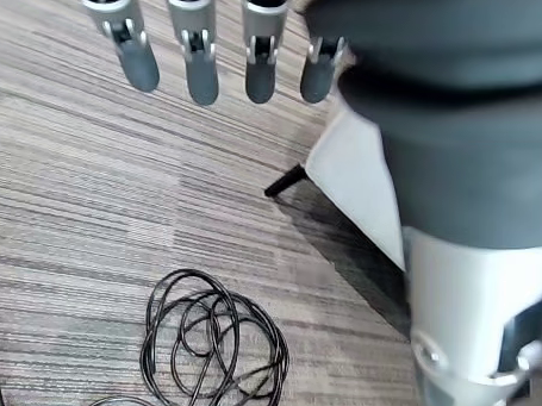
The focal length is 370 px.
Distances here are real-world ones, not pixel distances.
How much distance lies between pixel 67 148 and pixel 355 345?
60.3 centimetres

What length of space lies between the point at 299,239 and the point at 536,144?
2.290 feet

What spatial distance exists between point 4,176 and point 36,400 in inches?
12.03

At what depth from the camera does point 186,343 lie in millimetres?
504

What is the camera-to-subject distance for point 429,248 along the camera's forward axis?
3.60 inches

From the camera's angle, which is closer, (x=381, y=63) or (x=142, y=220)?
(x=381, y=63)

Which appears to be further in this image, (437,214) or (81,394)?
(81,394)

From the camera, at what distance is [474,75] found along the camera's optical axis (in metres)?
0.061

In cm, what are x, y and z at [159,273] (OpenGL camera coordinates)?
(-17.0, -10.7, -54.7)

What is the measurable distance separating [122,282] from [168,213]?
151 mm

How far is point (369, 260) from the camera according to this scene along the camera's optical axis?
2.770 feet

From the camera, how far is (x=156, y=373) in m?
0.466

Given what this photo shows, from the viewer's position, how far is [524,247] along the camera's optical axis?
0.081 m

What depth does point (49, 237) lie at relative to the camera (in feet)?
1.607

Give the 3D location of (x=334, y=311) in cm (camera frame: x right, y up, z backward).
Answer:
(11.7, -20.5, -69.8)

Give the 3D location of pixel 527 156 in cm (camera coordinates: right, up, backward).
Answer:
(4.4, 0.8, -6.8)

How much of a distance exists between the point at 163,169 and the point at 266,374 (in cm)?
38.9

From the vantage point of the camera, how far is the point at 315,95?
6.13 inches

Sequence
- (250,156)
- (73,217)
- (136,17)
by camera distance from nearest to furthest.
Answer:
(136,17) → (73,217) → (250,156)

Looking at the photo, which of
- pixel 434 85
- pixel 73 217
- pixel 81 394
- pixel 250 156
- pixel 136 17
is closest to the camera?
pixel 434 85

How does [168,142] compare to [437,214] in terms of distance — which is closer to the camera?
[437,214]

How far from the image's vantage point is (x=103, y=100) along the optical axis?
26.92 inches

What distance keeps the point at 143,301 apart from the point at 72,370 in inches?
4.84
